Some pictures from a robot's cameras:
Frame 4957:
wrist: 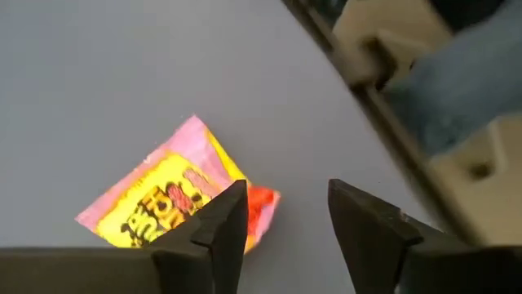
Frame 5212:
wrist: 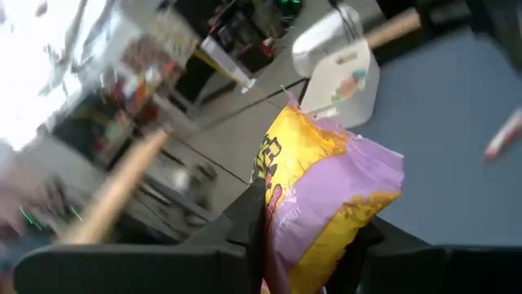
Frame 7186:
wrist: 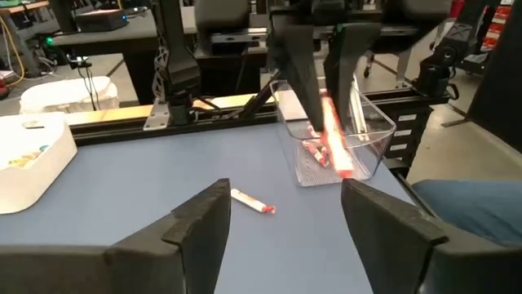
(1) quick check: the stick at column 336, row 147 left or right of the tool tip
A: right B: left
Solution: A
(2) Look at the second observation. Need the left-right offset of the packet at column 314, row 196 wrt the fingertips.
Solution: 4 mm right.
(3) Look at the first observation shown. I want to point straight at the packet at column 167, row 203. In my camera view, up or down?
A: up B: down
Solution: B
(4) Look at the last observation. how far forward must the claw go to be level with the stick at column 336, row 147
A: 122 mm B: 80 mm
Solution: B
